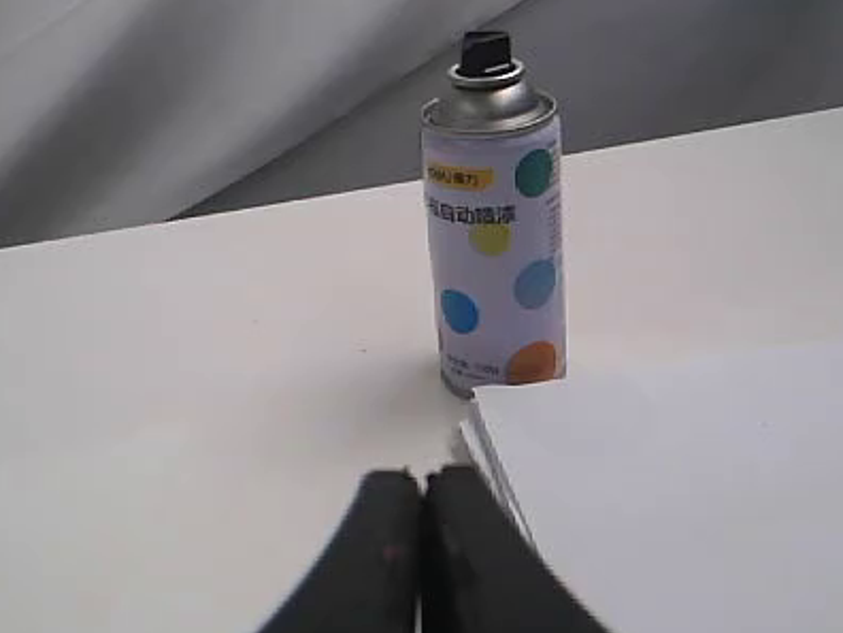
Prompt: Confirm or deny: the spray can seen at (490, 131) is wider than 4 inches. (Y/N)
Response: N

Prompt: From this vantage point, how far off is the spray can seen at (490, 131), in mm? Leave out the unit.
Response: 415

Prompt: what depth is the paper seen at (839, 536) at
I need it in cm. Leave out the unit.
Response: 37.7

